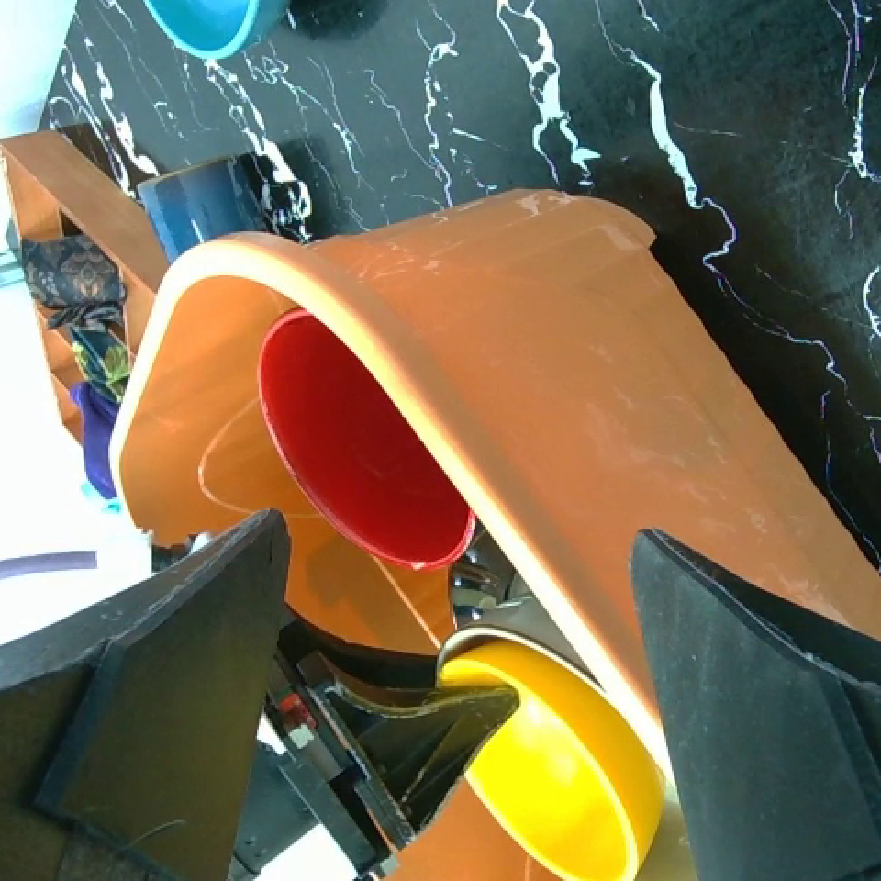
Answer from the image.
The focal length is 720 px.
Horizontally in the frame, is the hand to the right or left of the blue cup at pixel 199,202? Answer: Right.
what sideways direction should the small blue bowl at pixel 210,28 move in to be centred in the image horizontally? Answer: Right.
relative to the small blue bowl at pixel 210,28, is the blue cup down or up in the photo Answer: Down.
